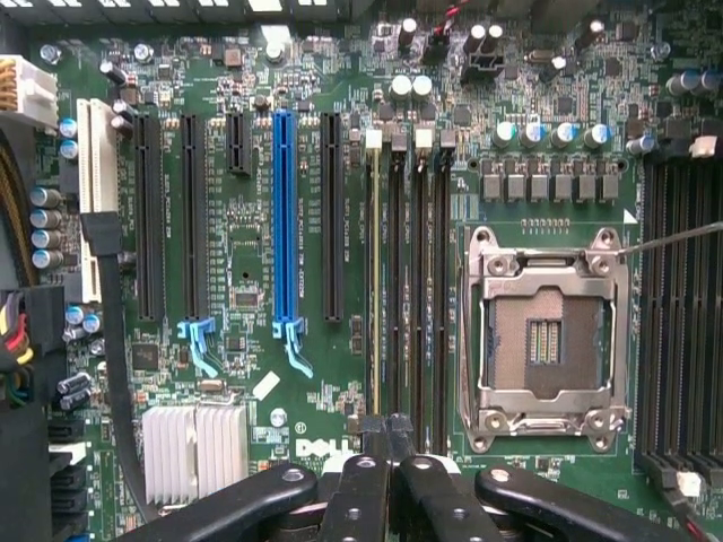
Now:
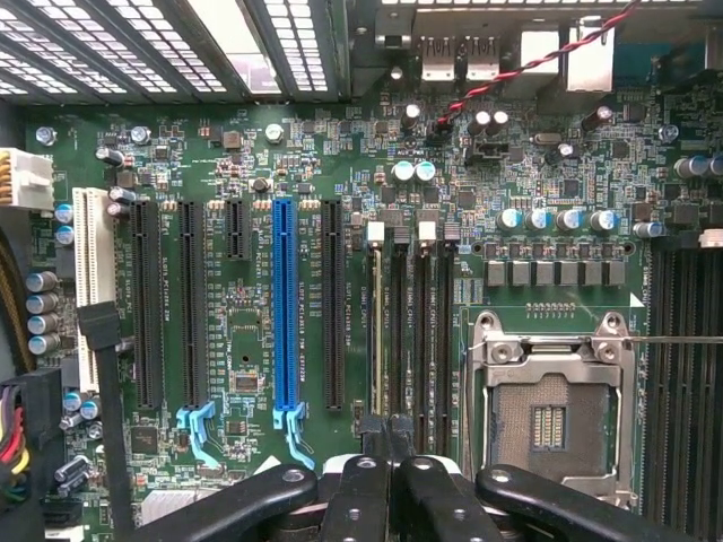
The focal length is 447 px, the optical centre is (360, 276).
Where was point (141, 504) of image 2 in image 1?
[142, 420]
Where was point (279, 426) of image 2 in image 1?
[278, 335]
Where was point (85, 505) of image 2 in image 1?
[87, 422]
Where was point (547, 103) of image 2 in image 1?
[541, 20]
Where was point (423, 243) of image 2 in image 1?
[419, 152]
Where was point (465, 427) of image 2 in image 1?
[462, 342]
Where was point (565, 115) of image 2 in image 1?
[559, 34]
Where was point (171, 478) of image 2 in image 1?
[171, 395]
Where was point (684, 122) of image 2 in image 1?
[675, 41]
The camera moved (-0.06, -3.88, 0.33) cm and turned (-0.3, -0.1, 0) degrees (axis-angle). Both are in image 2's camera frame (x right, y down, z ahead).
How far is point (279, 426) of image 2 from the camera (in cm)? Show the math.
Match in image 1: (278, 335)
Lens distortion: small
Corrected for the turn = (278, 335) rotated by (0.3, 0.1, 0) degrees = (279, 333)
Shift in y = 333 - 426 = -93 px
Pixels from centre = 333 - 276 = 57 px
Depth = (focal length · move down - pixels from centre · move ahead) / shift = (447 · (-3.88) - 57 · 0.33) / (-93) = (-1734.36 - 18.81) / (-93) = -1753.17 / (-93) = 18.9 cm
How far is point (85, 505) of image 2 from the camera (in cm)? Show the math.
Match in image 1: (87, 422)
Lens distortion: small
Corrected for the turn = (87, 422) rotated by (0.3, 0.1, 0) degrees = (89, 419)
Shift in y = 419 - 505 = -86 px
Pixels from centre = 419 - 276 = 143 px
Depth = (focal length · move down - pixels from centre · move ahead) / shift = (447 · (-3.88) - 143 · 0.33) / (-86) = (-1734.36 - 47.19) / (-86) = -1781.55 / (-86) = 20.7 cm
